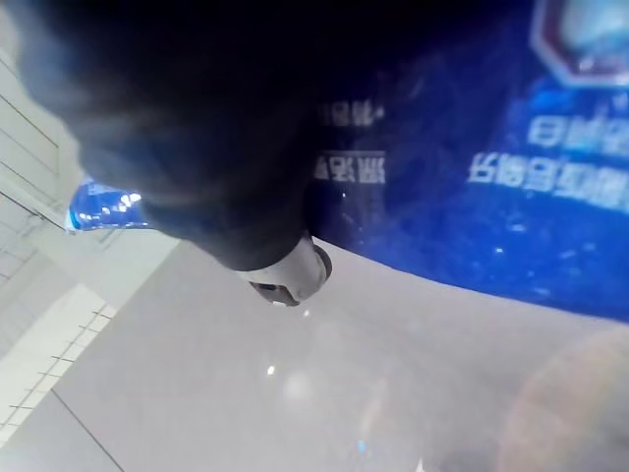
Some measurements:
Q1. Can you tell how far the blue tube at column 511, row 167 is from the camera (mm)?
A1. about 83 mm

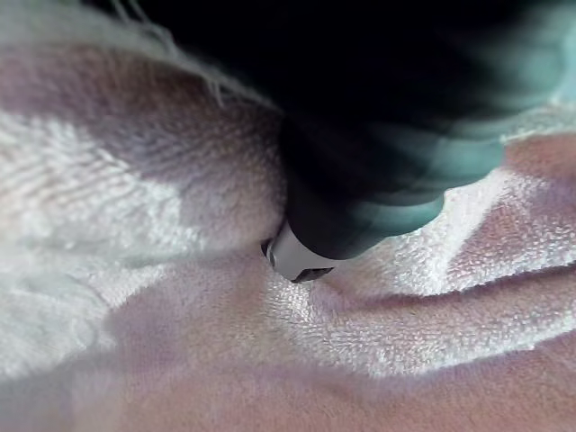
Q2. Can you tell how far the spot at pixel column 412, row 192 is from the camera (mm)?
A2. about 64 mm

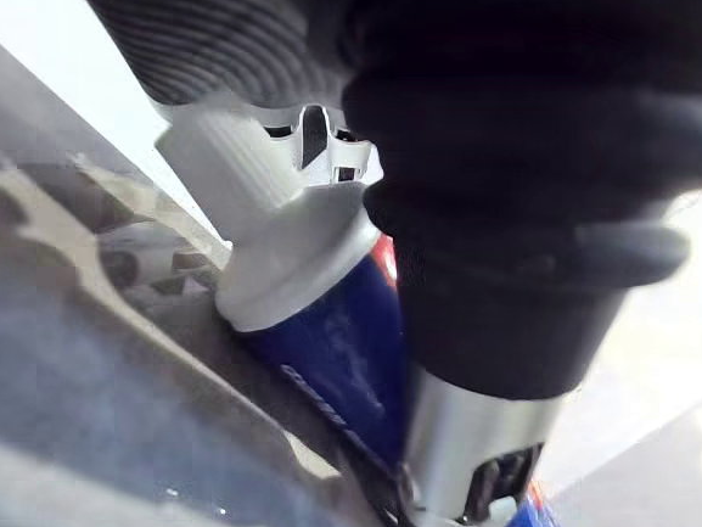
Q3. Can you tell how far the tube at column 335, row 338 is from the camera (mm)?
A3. about 83 mm

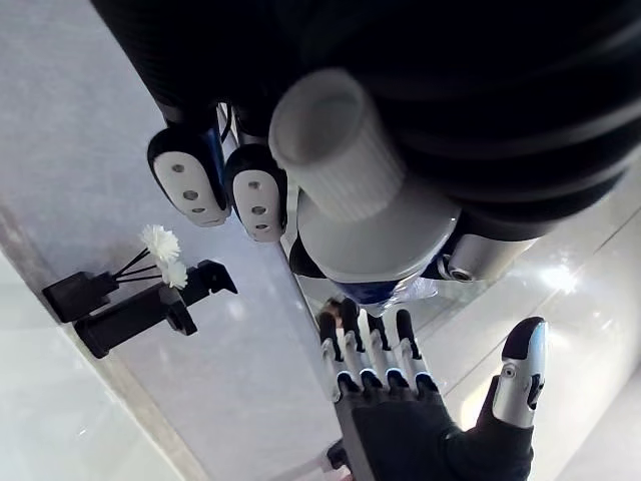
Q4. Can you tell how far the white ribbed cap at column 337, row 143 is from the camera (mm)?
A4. about 53 mm

